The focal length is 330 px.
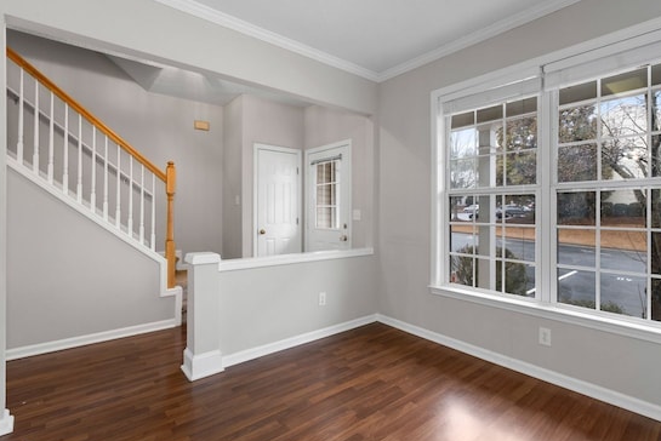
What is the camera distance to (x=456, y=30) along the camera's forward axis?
8.95 feet

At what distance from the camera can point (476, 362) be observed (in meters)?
2.75

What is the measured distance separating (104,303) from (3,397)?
4.76 feet

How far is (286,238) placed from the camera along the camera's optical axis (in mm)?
5221

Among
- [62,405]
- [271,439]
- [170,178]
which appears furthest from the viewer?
[170,178]

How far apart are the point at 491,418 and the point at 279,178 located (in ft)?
13.2

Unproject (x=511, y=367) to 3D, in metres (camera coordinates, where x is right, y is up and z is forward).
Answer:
(1.46, -1.18, 2.62)

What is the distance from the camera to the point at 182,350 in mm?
3101

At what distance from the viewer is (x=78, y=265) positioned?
3221mm

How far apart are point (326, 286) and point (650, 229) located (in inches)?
102

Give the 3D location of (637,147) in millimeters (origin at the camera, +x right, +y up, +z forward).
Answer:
(2023, 484, 2046)

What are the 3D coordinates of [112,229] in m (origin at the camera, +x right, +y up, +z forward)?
(-2.12, -0.08, 3.34)

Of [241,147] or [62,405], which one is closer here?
[62,405]

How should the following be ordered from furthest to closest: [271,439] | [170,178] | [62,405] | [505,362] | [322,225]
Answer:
[322,225] > [170,178] > [505,362] > [62,405] > [271,439]

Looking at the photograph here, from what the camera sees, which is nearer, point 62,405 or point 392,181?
point 62,405

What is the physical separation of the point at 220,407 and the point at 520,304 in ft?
7.56

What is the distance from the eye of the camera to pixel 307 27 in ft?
8.93

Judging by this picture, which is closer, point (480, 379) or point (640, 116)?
point (640, 116)

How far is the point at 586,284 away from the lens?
231 cm

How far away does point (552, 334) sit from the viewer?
93.9 inches

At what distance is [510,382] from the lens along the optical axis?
243 cm

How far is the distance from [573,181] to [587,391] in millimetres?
1472

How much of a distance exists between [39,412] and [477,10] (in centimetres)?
406
